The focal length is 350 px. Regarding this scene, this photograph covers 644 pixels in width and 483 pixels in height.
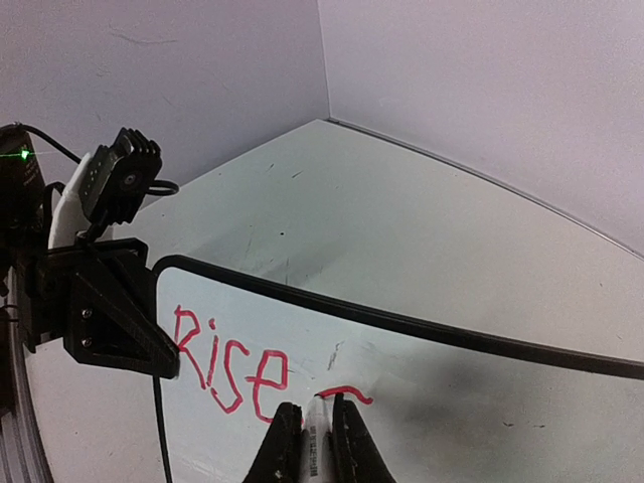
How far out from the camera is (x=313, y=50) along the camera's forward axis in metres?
0.66

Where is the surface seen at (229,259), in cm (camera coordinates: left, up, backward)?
(10.9, -2.2, -44.1)

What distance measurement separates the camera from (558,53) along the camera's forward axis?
340 mm

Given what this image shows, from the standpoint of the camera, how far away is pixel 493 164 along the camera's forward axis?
1.718 ft

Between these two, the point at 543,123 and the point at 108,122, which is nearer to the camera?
the point at 543,123

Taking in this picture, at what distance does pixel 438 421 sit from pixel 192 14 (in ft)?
2.05

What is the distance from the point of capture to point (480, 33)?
1.359 feet

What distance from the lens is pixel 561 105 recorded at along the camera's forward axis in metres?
0.38

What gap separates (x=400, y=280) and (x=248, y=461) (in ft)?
0.89

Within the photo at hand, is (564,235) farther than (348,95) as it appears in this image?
No

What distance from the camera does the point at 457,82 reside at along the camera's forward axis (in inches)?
19.38

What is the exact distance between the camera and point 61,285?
0.16 metres

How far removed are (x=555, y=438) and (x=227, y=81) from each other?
65.7 cm

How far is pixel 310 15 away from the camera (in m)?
0.61

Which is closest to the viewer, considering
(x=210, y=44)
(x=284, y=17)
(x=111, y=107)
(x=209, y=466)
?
(x=209, y=466)

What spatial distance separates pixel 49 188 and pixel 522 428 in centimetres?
30.3

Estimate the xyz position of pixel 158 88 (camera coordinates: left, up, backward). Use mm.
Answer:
(259, 256, -500)
